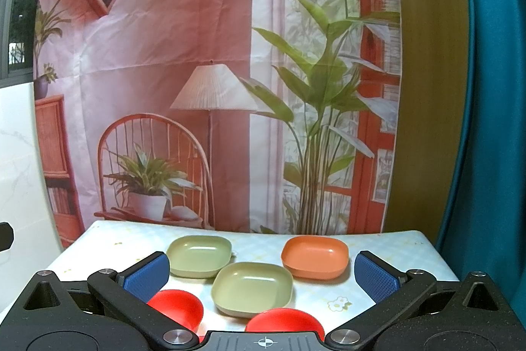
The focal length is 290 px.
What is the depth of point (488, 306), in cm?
6.3
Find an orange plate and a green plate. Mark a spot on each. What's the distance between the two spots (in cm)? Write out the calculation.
Orange plate: pixel (314, 257), depth ≈ 62.1 cm
Green plate: pixel (244, 289), depth ≈ 52.0 cm
Gap across the image ≈ 15.2 cm
Depth gap = 62.1 − 52.0 = 10.1 cm
Distance = √(gap across the image² + depth gap²) = √(15.2² + 10.1²) = 18.2 cm
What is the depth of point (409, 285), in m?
0.079
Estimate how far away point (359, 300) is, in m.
0.482
